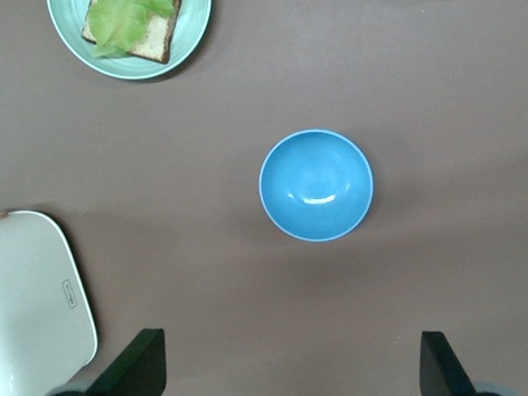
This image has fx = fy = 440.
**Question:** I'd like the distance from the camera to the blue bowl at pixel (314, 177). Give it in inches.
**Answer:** The depth is 21.6 in.

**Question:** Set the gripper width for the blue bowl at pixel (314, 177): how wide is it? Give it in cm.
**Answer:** Probably around 13.6 cm.

